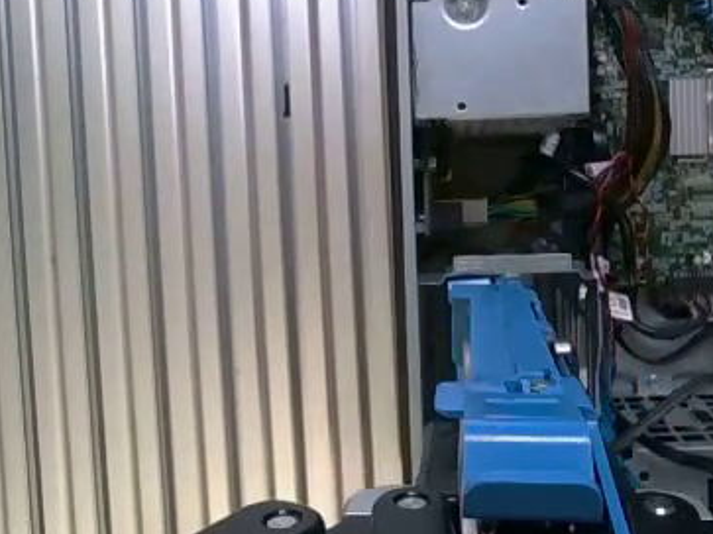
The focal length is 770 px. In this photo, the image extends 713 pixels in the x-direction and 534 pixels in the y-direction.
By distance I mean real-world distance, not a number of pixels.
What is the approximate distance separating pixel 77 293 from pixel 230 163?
121 millimetres

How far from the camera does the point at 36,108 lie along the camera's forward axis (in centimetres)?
47.3

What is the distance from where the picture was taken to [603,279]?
36.3 centimetres

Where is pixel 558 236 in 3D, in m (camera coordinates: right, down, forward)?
(0.097, -0.015, 0.359)

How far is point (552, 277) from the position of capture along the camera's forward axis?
0.934ft

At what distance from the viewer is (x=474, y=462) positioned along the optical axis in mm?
106

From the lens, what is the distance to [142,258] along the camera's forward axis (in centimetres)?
47.1

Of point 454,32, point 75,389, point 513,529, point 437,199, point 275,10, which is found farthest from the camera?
point 75,389

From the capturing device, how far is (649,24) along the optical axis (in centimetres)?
39.2

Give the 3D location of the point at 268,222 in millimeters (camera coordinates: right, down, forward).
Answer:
(-50, -26, 457)

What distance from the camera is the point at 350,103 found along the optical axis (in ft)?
1.456

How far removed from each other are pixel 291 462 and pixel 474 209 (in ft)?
0.692

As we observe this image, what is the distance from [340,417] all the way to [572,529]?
1.193 feet

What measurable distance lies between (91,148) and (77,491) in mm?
203

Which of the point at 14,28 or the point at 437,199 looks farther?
the point at 14,28

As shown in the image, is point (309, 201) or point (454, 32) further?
point (309, 201)

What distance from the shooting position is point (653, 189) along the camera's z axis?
0.402m

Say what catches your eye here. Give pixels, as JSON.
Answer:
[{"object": "disk", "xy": [521, 401]}]
